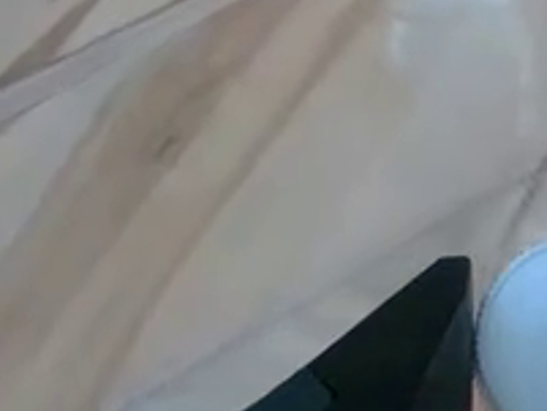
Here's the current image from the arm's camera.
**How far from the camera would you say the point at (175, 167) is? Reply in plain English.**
The point at (175, 167) has a depth from the camera of 21.7 centimetres.

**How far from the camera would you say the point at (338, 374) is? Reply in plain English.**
The point at (338, 374) has a depth from the camera of 7.5 centimetres.

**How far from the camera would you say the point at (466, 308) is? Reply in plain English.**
The point at (466, 308) has a depth from the camera of 9.2 centimetres.

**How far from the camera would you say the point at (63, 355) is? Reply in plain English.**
The point at (63, 355) has a depth from the camera of 20.3 centimetres.

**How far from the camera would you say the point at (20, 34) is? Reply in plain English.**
The point at (20, 34) has a depth from the camera of 24.9 centimetres.

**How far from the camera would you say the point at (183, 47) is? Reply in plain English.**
The point at (183, 47) has a depth from the camera of 23.3 centimetres.

